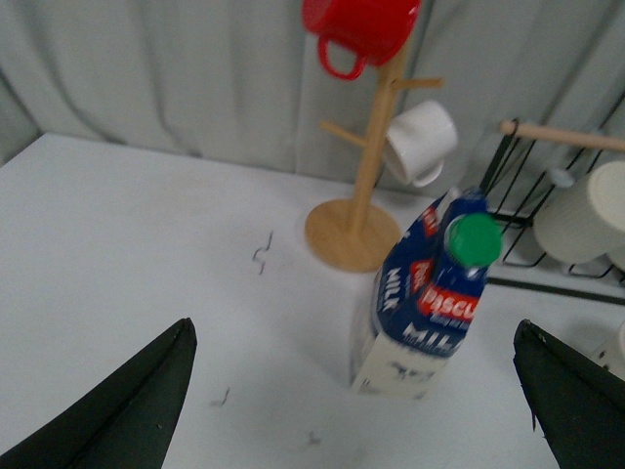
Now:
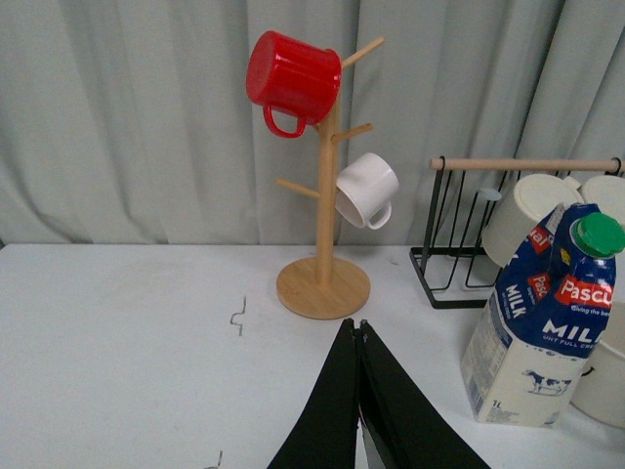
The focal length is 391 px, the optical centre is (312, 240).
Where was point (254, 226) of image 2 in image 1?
[291, 155]
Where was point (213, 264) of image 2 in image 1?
[244, 189]
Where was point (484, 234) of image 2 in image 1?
[539, 214]
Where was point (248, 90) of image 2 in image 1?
[304, 13]
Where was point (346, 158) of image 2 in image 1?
[403, 103]
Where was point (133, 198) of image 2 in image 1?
[168, 107]
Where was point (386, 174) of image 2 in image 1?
[445, 129]
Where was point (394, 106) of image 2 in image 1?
[474, 48]
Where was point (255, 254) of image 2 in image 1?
[288, 184]
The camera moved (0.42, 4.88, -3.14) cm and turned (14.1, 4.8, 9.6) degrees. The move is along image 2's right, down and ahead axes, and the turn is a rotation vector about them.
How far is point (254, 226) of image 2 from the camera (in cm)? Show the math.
Match in image 1: (291, 155)
Lens distortion: small
Corrected for the turn = (291, 155) rotated by (-14.1, -4.8, -9.6) degrees = (253, 259)
Disparity in y = 259 - 226 = 33 px
Pixels from centre = 259 - 240 = 19 px
Depth = (focal length * move down - pixels from centre * move ahead) / disparity = (391 * 4.88 - 19 * (-3.14)) / 33 = (1908.08 - (-59.66)) / 33 = 1967.74 / 33 = 59.6 cm
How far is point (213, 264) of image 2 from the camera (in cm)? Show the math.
Match in image 1: (244, 189)
Lens distortion: small
Corrected for the turn = (244, 189) rotated by (-14.1, -4.8, -9.6) degrees = (210, 300)
Disparity in y = 300 - 264 = 36 px
Pixels from centre = 300 - 240 = 60 px
Depth = (focal length * move down - pixels from centre * move ahead) / disparity = (391 * 4.88 - 60 * (-3.14)) / 36 = (1908.08 - (-188.4)) / 36 = 2096.48 / 36 = 58.2 cm
